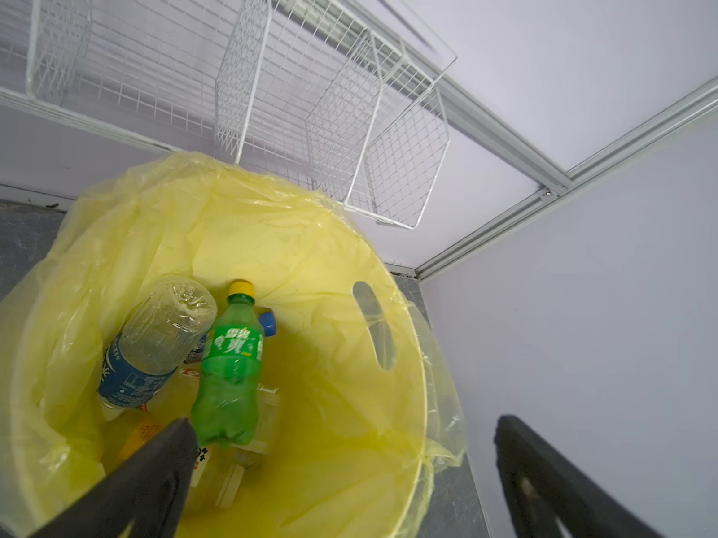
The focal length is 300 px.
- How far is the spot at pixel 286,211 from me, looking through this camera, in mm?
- 267 millimeters
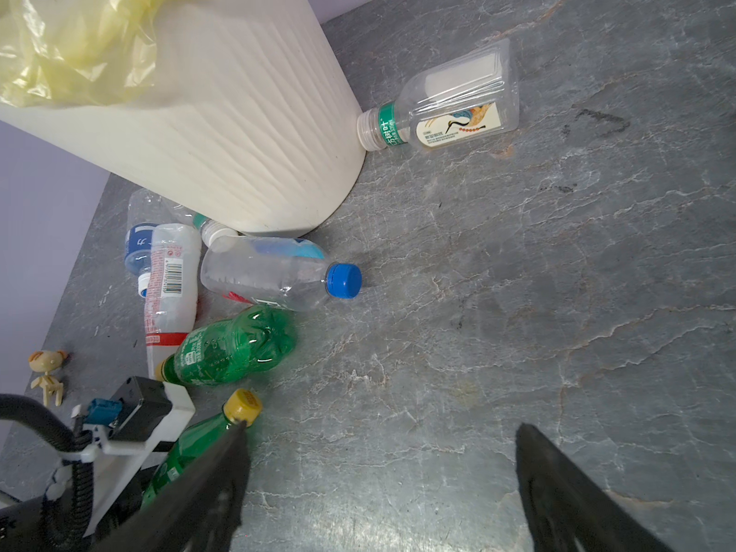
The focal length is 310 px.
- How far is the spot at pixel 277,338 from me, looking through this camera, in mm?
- 312 millimeters
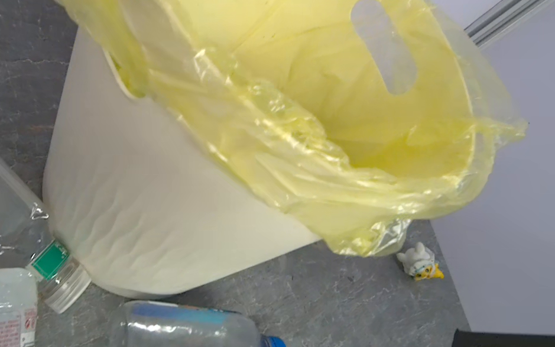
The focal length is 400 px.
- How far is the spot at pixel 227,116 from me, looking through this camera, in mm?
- 159 millimeters
